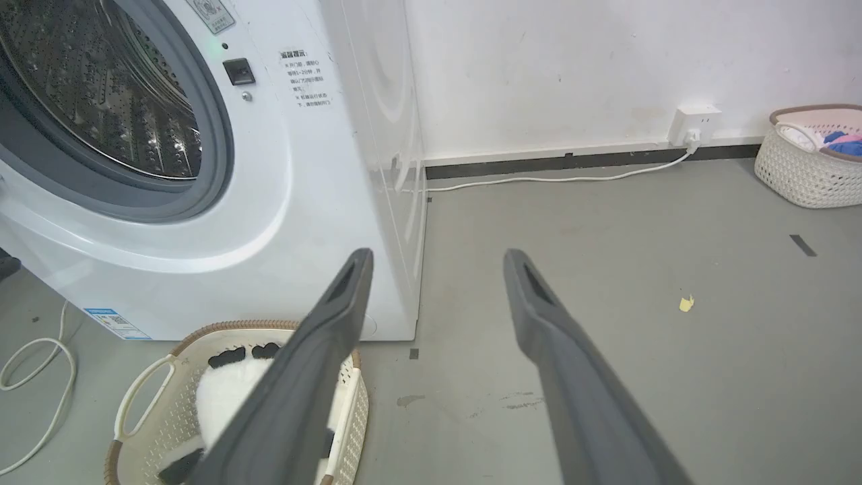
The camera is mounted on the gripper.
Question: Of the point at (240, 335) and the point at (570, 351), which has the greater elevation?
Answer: point at (570, 351)

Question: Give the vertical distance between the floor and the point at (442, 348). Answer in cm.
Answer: 0.0

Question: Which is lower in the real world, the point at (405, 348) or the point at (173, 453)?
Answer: point at (405, 348)

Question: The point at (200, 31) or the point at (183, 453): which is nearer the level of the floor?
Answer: point at (183, 453)

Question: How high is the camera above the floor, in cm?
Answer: 55.5

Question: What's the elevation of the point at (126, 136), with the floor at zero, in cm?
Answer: 37.9

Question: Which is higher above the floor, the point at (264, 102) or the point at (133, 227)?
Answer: point at (264, 102)

